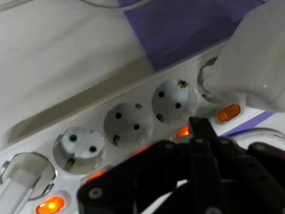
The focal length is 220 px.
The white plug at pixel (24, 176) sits 15.6 centimetres from the camera.
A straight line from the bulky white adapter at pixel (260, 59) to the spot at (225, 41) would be 6.8 centimetres long.
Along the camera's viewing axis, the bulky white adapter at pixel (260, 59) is 11.4 centimetres out.
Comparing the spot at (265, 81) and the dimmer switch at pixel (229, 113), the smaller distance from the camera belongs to the spot at (265, 81).
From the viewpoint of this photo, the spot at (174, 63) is 21.0 centimetres away.
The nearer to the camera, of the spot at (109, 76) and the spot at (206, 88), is the spot at (206, 88).
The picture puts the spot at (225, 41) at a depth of 17.6 centimetres.
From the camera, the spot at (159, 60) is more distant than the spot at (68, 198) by 2.9 centimetres.
